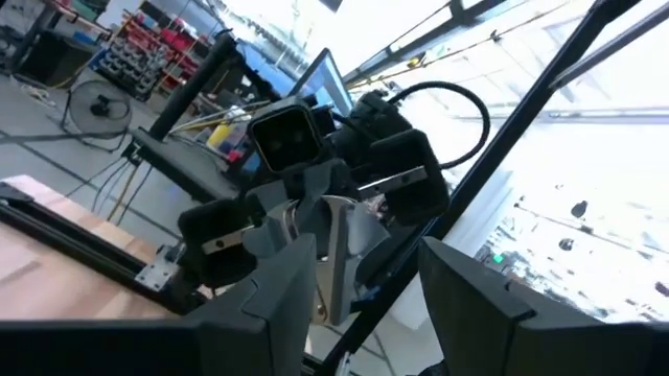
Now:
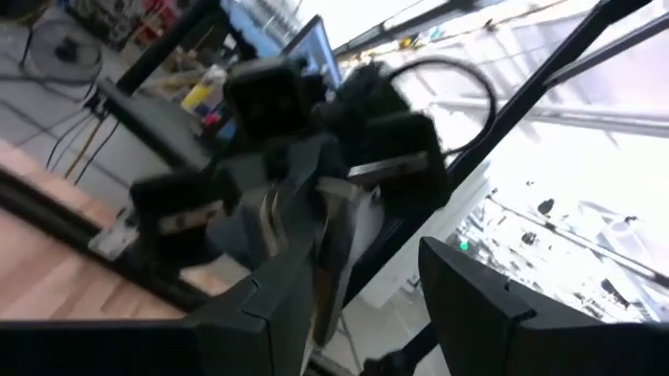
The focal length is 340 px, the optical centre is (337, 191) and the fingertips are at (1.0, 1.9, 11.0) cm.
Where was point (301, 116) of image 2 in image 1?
[314, 145]
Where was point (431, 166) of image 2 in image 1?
[429, 176]
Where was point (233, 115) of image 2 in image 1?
[255, 150]
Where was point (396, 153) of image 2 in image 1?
[399, 168]
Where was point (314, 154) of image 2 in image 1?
[326, 175]
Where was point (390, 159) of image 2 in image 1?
[394, 174]
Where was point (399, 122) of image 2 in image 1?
[398, 142]
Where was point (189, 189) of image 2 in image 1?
[225, 214]
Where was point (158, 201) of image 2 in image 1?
[201, 225]
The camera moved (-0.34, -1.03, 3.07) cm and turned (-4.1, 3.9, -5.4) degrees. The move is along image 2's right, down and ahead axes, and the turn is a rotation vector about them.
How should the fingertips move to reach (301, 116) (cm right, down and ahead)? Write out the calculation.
Same point in image 1: (314, 145)
Lens distortion: small
Without the rotation = (314, 145) rotated by (4.1, -3.9, 5.4) degrees = (296, 116)
Disparity in x = 296 − 301 = -5 px, too small to triangulate
Estimated depth ≈ 20.6 cm
Right of the camera = (x − centre x) × depth / focal length = (301 − 337) × 20.6 / 340 = -2.2 cm
Down from the camera = (y − centre y) × depth / focal length = (116 − 191) × 20.6 / 340 = -4.5 cm
From the fingertips = (right, down, depth) − fingertips = (-2.2, -4.5, 20.6) − (1.0, 1.9, 11.0) = (-3.2, -6.4, 9.6) cm
Between the fingers? no
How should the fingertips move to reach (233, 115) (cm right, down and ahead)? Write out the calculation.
Same point in image 1: (255, 150)
Lens distortion: small
Without the rotation = (255, 150) rotated by (4.1, -3.9, 5.4) degrees = (234, 115)
Disparity in x = 234 − 233 = 1 px, too small to triangulate
Estimated depth ≈ 19.9 cm
Right of the camera = (x − centre x) × depth / focal length = (233 − 337) × 19.9 / 340 = -6.1 cm
Down from the camera = (y − centre y) × depth / focal length = (115 − 191) × 19.9 / 340 = -4.4 cm
From the fingertips = (right, down, depth) − fingertips = (-6.1, -4.4, 19.9) − (1.0, 1.9, 11.0) = (-7.1, -6.3, 8.9) cm
Between the fingers? no
